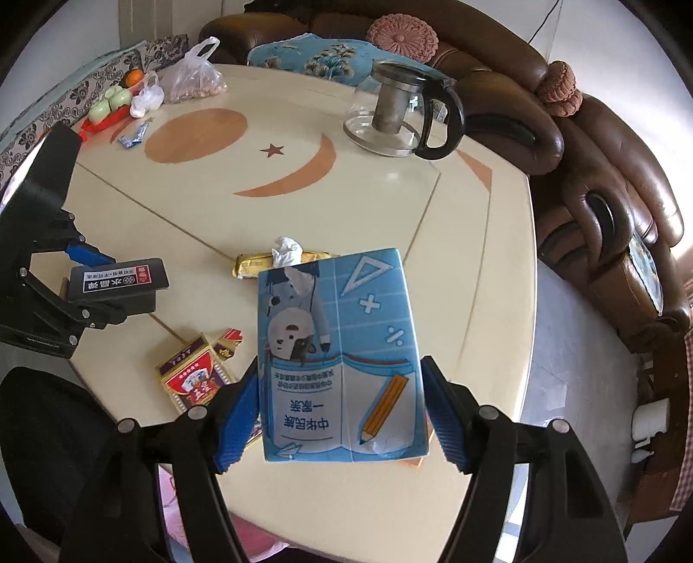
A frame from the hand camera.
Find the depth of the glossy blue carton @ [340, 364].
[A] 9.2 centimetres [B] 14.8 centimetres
[A]
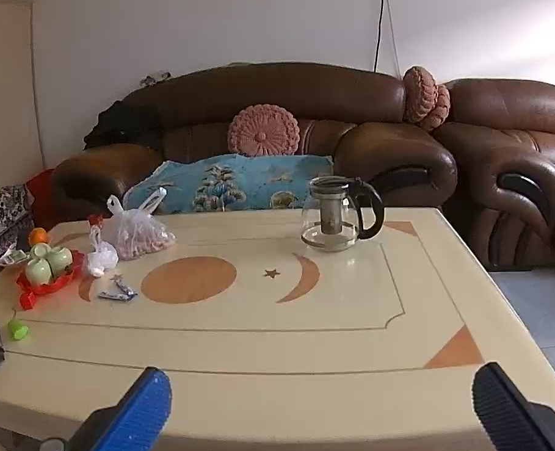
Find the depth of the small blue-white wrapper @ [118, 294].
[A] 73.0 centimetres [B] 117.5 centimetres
[A]
